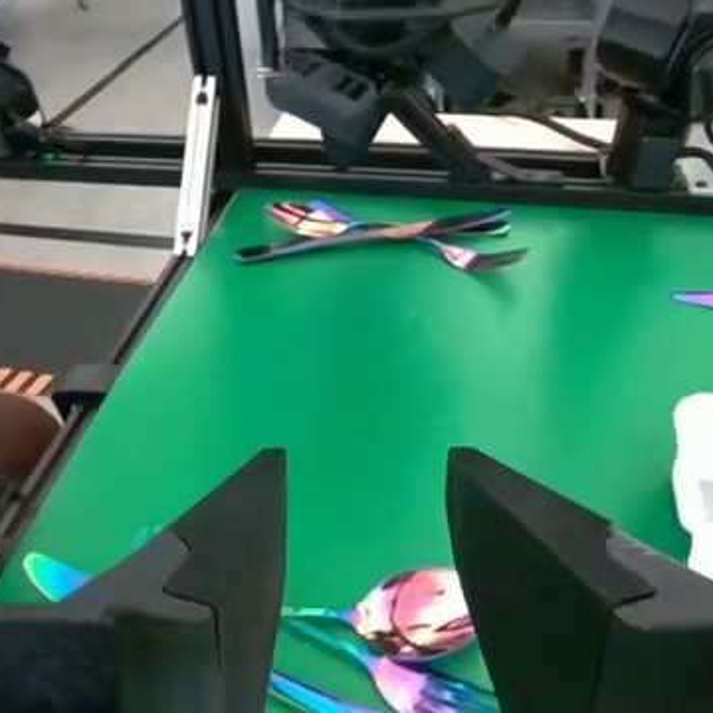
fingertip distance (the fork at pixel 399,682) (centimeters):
21
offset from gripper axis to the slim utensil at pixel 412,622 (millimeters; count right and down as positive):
[35, 152]
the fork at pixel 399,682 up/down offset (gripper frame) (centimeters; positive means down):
17
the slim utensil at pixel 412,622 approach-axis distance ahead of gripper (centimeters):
13
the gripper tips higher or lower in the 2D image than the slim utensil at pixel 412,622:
higher
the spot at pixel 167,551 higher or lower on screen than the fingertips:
lower
